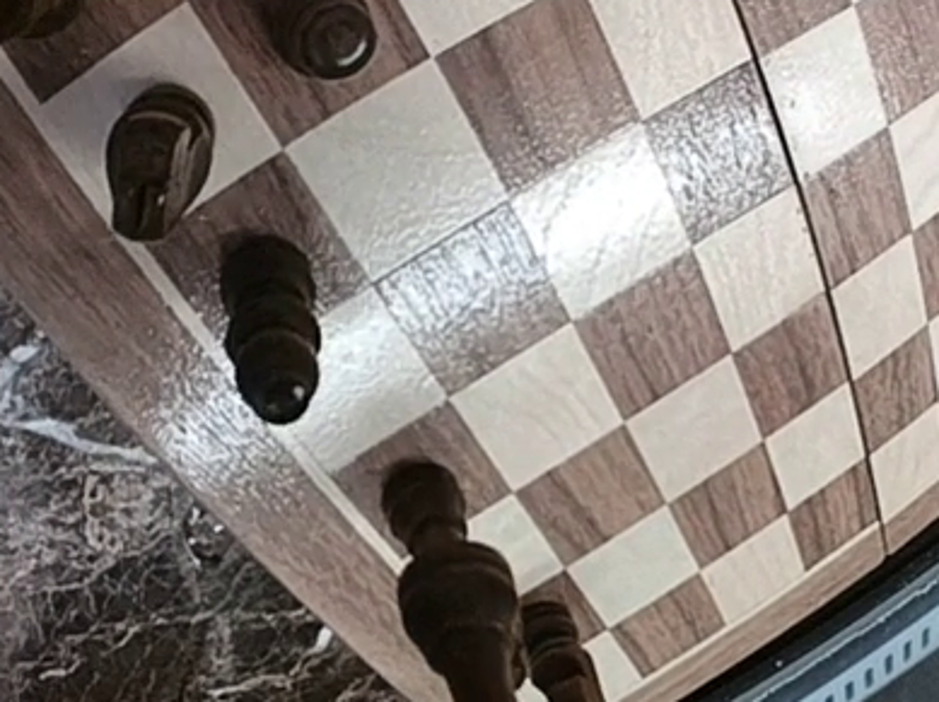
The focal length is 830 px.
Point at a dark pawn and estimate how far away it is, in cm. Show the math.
Pixel: (264, 281)
Edges: (226, 334), (318, 326)
Size in the image = √((318 − 226)² + (334 − 326)²) = 92 px
Real size ≈ 1.4 cm
Depth = focal length × real size ÷ size in the image = 830 × 1.4 ÷ 92 = 12.6 cm
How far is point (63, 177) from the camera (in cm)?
12.5
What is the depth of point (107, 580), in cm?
19.1
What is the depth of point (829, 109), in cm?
16.4
